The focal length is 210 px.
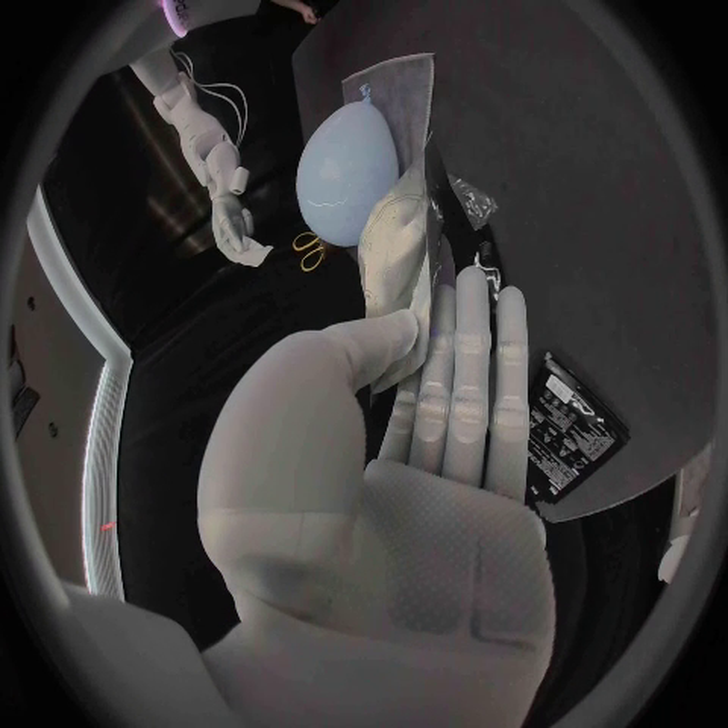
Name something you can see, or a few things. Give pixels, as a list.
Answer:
- white foil packet [399, 244]

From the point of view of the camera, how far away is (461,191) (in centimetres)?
22.0

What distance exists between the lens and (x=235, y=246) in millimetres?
470

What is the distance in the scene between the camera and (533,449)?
20.5 cm
